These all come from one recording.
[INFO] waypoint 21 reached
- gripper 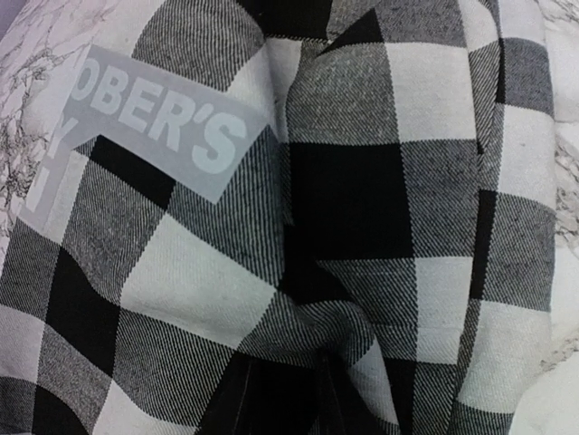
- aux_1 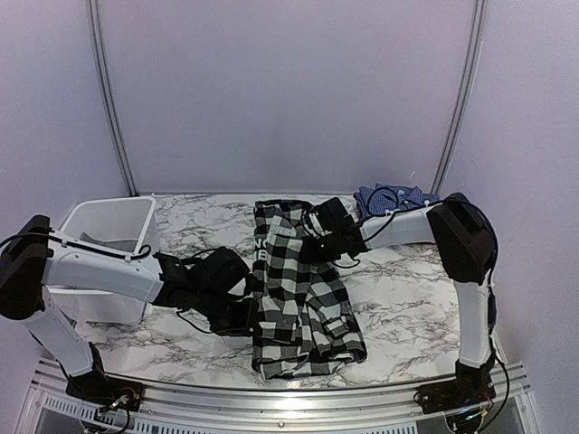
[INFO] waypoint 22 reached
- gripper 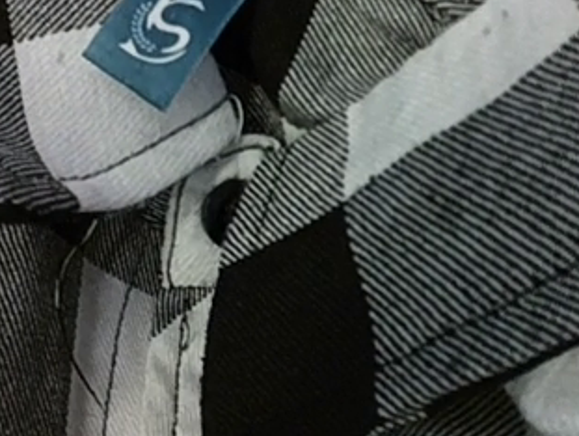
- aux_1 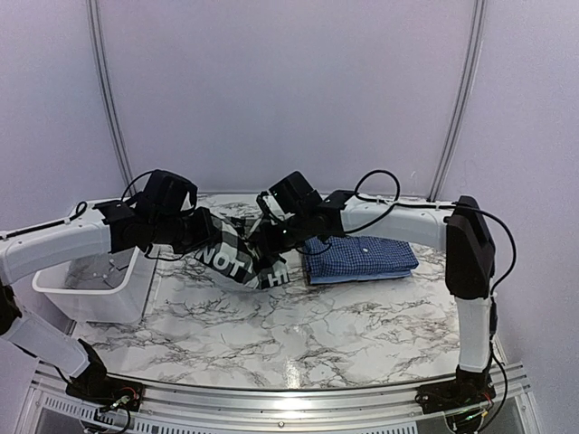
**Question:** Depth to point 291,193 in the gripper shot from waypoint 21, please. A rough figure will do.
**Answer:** 12 cm

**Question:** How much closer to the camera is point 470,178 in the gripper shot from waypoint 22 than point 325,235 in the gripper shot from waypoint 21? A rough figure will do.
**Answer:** 4 cm

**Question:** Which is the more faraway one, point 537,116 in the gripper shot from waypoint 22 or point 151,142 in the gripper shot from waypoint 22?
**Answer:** point 151,142 in the gripper shot from waypoint 22

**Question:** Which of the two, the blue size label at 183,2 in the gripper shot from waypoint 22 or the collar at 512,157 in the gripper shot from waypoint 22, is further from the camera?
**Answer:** the blue size label

